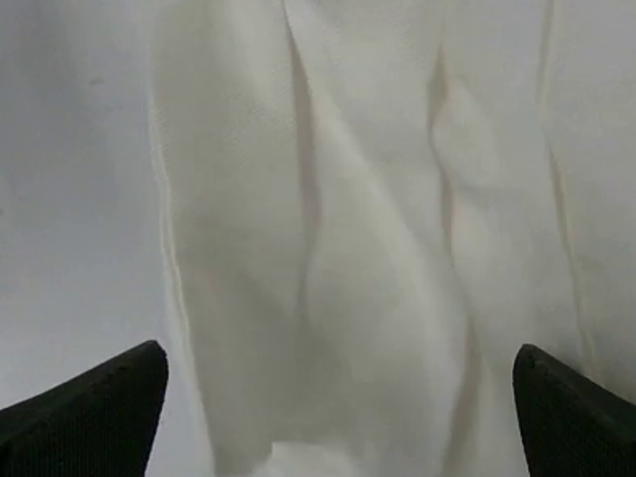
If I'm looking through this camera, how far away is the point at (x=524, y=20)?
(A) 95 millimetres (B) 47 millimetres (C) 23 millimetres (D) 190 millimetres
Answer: (D) 190 millimetres
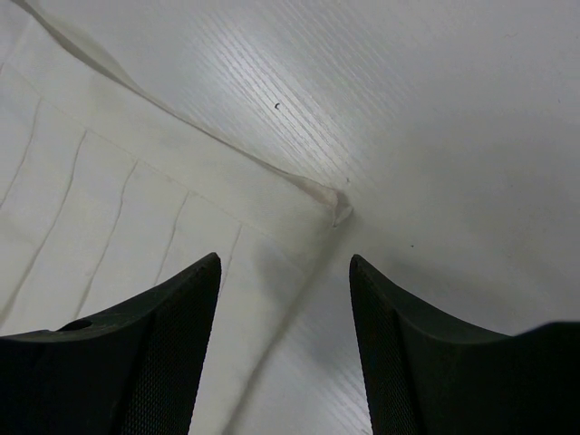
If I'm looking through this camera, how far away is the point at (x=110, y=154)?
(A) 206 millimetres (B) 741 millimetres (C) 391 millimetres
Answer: (A) 206 millimetres
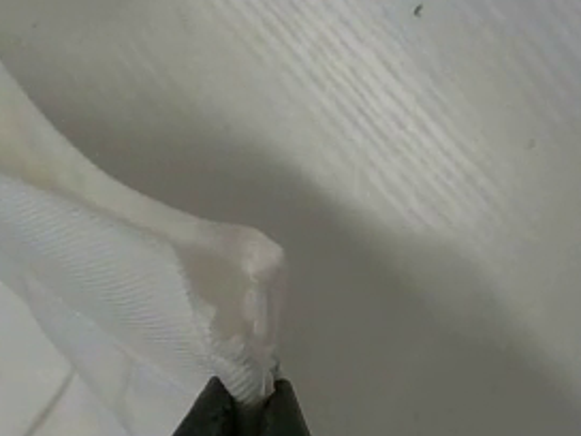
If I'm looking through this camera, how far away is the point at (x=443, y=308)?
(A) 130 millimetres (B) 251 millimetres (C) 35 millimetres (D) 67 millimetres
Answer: (B) 251 millimetres
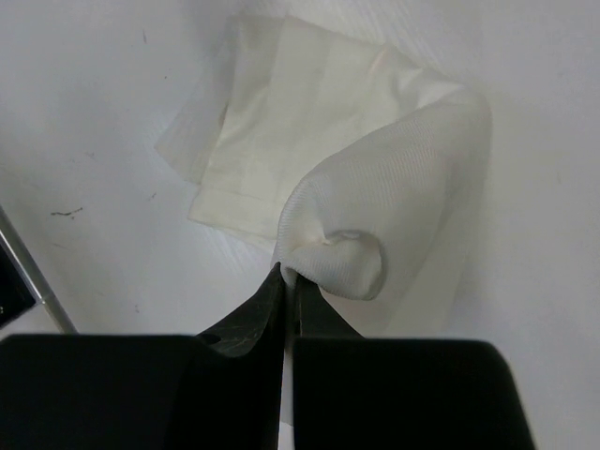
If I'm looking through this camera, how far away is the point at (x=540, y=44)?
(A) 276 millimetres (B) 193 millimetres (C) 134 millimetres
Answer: (A) 276 millimetres
